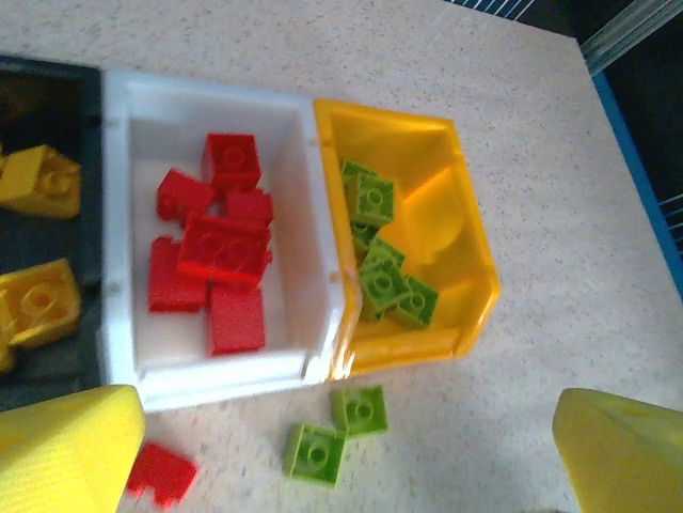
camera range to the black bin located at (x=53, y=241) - 25.3 cm
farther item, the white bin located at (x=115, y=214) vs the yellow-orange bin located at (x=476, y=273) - the yellow-orange bin
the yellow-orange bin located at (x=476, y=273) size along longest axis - 18.1 cm
